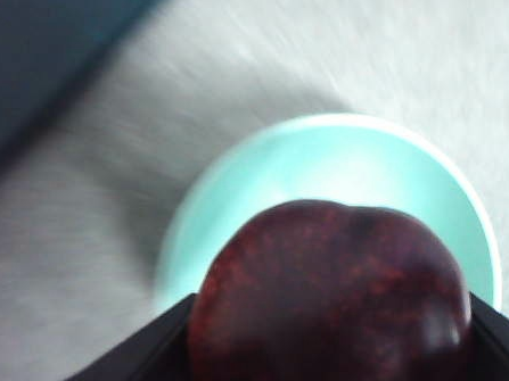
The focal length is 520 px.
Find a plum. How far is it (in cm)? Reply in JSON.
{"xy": [331, 326], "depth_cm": 9.1}
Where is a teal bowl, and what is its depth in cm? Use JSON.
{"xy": [334, 154], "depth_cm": 22.2}
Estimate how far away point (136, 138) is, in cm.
22.0
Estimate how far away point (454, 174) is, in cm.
19.3
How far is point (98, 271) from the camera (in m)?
0.212
